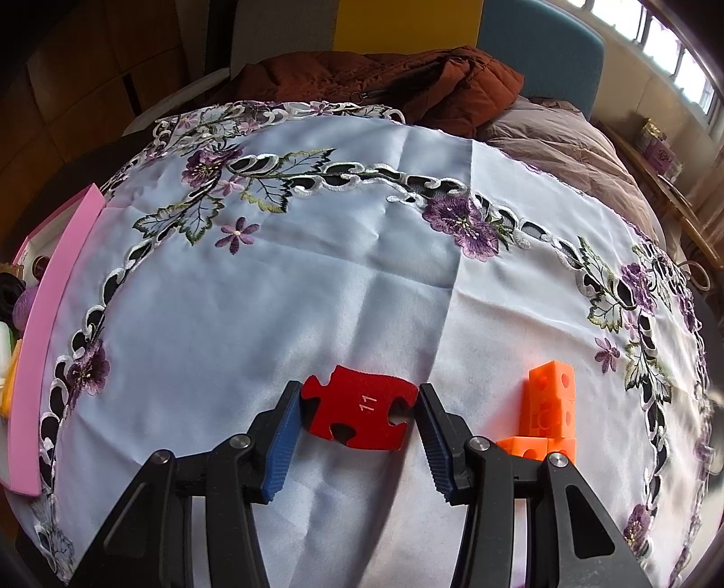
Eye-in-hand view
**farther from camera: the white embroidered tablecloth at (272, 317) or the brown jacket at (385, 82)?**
the brown jacket

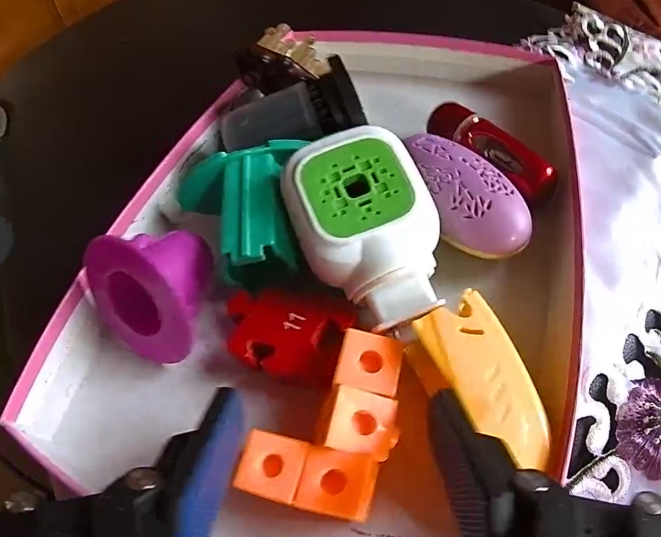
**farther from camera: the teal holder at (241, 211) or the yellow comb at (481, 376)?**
the teal holder

